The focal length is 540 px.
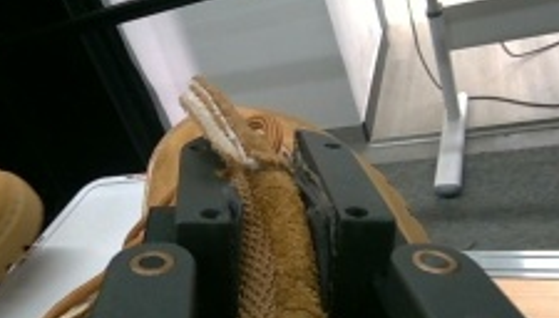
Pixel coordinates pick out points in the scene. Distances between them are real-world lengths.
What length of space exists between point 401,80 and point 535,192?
0.795m

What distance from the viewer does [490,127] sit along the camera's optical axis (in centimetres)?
174.6

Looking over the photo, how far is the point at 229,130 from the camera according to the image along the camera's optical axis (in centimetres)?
11.7

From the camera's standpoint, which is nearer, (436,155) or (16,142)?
(16,142)

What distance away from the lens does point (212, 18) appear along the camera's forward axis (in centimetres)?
173.1

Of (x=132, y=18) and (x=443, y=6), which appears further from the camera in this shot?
(x=443, y=6)

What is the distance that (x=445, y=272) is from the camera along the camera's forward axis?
0.246 ft

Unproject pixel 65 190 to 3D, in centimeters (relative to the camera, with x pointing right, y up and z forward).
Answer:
(-66.0, -9.6, 160.4)

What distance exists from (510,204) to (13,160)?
135.0cm

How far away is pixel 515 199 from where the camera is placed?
1.468m

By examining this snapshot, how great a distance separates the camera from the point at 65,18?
127.9cm

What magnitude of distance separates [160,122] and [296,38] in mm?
588

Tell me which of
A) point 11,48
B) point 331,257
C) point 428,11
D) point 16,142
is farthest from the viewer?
point 428,11

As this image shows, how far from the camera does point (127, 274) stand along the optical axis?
0.069 meters

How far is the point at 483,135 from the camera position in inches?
67.98

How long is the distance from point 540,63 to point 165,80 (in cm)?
130.2

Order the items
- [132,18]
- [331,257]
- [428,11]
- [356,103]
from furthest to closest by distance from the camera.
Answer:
[356,103] → [428,11] → [132,18] → [331,257]

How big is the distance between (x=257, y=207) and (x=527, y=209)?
1.475m

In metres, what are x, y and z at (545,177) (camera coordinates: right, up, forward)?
(0.688, -0.047, 1.505)

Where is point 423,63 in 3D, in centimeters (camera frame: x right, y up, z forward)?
(55.3, 37.5, 217.7)

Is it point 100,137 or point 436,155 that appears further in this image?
point 436,155

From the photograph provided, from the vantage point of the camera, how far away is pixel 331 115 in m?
1.862

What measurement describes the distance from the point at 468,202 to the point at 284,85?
0.683m
